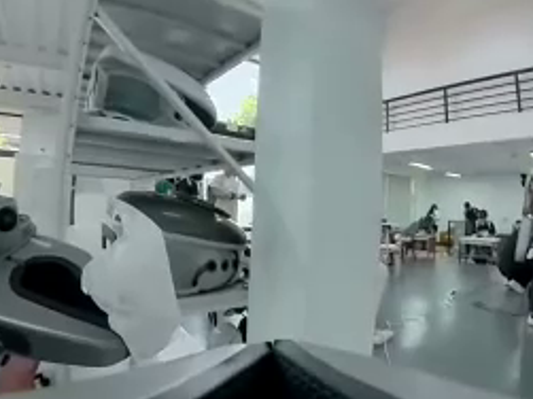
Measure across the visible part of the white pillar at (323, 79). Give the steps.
True size ≈ 32.7 cm
Edges: (260, 77), (381, 82)
Size in pixels = sqrt((381 - 260)^2 + (82 - 77)^2) = 121 px
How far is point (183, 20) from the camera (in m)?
1.093
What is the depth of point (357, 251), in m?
0.768
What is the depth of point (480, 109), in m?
5.521
